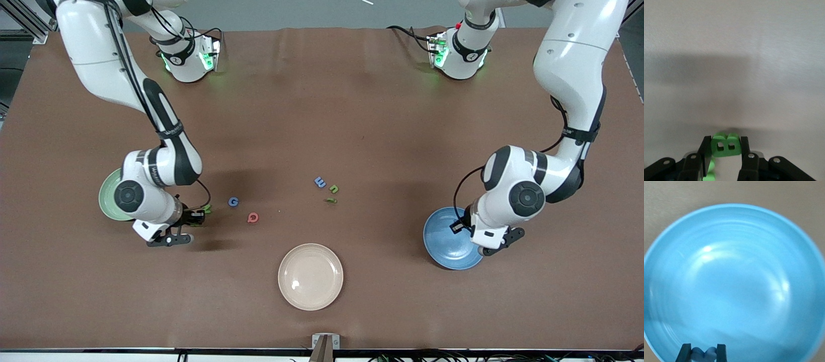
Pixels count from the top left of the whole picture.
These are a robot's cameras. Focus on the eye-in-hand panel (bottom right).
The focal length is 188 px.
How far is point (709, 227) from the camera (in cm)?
19.0
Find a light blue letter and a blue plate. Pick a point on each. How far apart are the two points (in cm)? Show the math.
Light blue letter: pixel (703, 356), depth ≈ 15.1 cm
Blue plate: pixel (733, 294), depth ≈ 21.1 cm
Difference across the image ≈ 5.7 cm
Depth difference = 21.1 - 15.1 = 6.0 cm
Total distance = √(difference across the image² + depth difference²) = √(5.7² + 6.0²) = 8.3 cm
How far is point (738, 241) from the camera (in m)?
0.196
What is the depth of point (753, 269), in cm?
20.3
